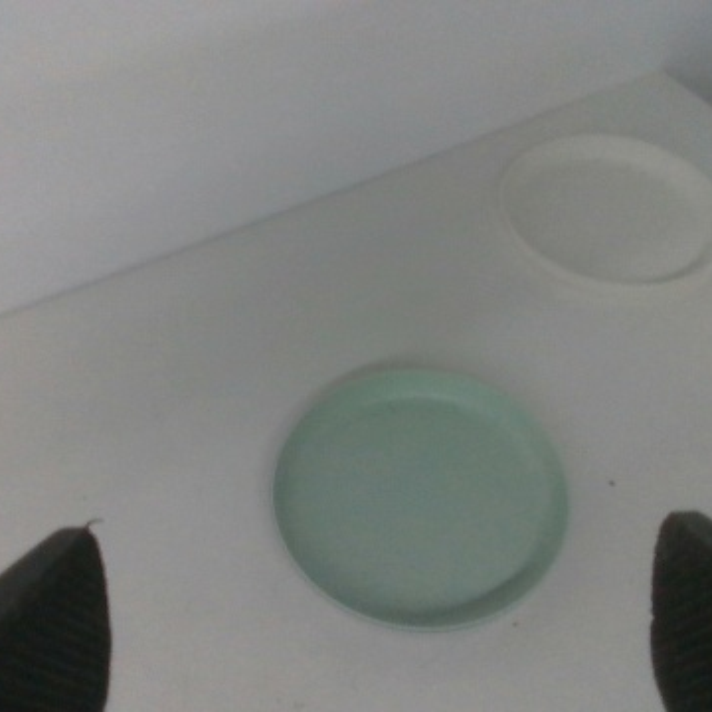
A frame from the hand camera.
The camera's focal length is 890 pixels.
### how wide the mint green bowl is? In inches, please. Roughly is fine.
Maybe 7 in.

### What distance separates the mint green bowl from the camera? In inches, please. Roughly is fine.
Estimated at 23 in.

